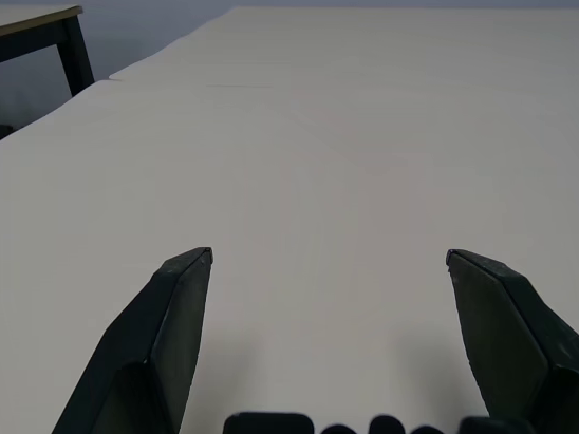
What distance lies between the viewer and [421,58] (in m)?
0.532

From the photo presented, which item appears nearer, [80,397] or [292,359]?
[80,397]

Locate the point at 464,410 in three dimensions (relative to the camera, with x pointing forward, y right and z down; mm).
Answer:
(143, 61, 68)

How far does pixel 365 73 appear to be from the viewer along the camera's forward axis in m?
0.488

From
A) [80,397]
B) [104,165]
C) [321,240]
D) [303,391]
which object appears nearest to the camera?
[80,397]

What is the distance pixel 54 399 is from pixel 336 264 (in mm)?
133

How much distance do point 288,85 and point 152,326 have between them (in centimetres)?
41.6

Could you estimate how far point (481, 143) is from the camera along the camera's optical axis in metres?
0.327

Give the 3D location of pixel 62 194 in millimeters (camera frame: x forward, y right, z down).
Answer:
(277, -152, -15)

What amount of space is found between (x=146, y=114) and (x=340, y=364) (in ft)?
1.078

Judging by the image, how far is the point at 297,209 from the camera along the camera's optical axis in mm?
255

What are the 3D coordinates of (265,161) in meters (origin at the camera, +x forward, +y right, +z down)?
(0.311, -0.018, -0.042)

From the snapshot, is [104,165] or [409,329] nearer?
[409,329]

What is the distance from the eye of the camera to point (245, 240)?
9.05 inches

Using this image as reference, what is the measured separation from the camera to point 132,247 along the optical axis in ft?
0.741

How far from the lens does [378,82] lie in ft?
1.504

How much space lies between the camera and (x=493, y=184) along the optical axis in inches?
10.78

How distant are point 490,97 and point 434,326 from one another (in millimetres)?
320

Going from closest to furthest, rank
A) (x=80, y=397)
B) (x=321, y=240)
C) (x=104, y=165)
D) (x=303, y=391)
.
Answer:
(x=80, y=397), (x=303, y=391), (x=321, y=240), (x=104, y=165)

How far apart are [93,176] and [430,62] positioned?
0.414 m

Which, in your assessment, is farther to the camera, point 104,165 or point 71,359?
point 104,165

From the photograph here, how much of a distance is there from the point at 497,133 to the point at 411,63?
0.209 meters

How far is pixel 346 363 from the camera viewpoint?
161mm
